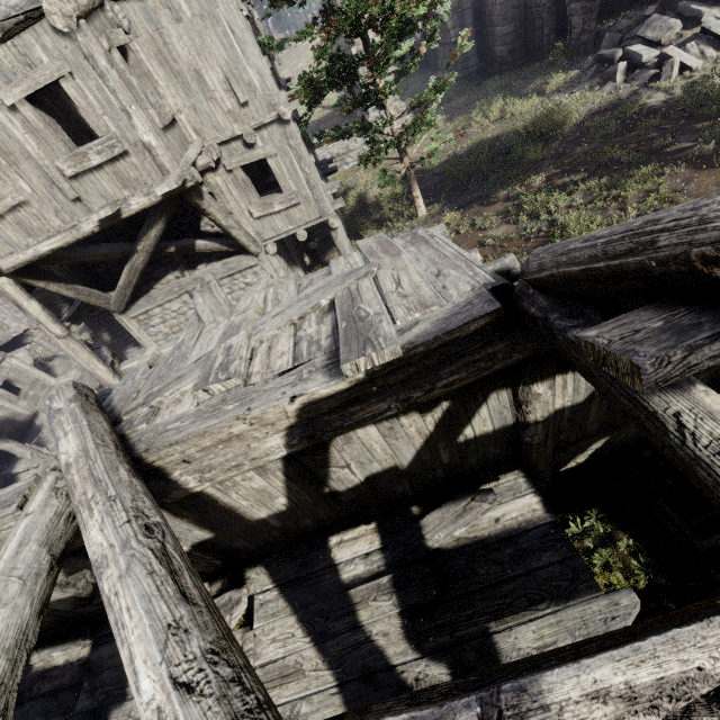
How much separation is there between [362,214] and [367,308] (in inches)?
589

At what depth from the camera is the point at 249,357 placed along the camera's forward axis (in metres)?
3.85

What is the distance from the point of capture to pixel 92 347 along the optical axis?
60.3 feet

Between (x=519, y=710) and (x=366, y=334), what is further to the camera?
(x=366, y=334)

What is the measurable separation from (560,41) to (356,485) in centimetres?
2447

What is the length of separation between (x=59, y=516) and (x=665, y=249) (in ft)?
15.1

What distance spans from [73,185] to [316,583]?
8505 mm

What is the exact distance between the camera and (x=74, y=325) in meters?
12.0

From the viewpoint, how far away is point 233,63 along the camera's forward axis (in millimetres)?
8039

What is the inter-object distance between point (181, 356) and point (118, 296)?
7.40 meters

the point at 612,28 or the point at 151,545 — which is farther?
the point at 612,28

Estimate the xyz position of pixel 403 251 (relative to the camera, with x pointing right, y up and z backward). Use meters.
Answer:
(0.57, 1.42, -4.71)

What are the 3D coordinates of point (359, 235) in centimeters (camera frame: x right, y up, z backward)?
(-2, 538, -1559)

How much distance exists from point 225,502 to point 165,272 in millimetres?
8755

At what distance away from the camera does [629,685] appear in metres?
1.35

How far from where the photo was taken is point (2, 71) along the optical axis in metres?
5.98

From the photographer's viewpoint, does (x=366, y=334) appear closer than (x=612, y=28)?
Yes

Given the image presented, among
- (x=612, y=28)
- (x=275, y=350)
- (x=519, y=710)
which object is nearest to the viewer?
(x=519, y=710)

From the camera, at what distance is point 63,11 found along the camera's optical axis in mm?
5598

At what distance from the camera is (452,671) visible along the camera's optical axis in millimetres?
3828

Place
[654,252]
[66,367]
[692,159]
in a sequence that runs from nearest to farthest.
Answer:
[654,252], [692,159], [66,367]

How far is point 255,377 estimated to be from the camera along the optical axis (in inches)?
135

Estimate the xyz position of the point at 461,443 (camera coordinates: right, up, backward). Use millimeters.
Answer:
(1248, -1028, -4414)
